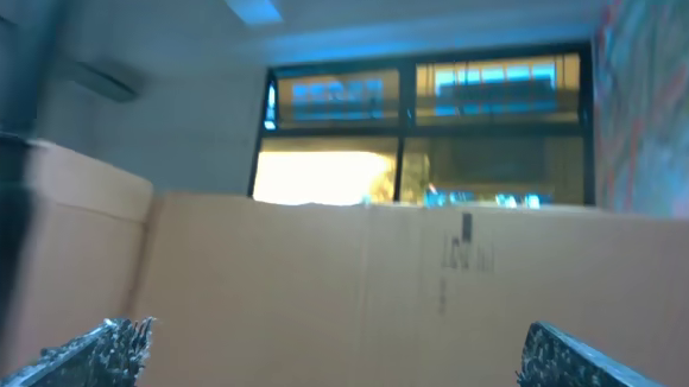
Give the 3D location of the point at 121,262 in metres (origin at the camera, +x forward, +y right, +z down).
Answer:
(1.178, -0.693, 0.216)

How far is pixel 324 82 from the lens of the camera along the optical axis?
3.387m

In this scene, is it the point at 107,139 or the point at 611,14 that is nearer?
the point at 611,14

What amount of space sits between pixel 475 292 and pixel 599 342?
0.237m

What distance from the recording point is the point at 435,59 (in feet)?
10.145

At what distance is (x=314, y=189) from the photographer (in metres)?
3.201

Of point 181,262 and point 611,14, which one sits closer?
point 181,262

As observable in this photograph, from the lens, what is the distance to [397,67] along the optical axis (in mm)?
3186

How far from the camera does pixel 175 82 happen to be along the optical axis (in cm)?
377.3

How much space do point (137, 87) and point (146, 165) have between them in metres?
0.922

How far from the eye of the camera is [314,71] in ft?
11.346

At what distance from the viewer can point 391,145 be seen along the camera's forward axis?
10.064 ft

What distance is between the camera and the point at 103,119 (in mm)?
4008

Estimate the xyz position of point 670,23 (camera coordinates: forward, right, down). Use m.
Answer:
(1.498, 1.251, -0.655)

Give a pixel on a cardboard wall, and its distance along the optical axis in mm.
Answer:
[375,281], 914 mm

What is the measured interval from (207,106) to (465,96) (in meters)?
2.282

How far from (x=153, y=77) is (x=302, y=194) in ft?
6.909

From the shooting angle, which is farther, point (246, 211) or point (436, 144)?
point (436, 144)
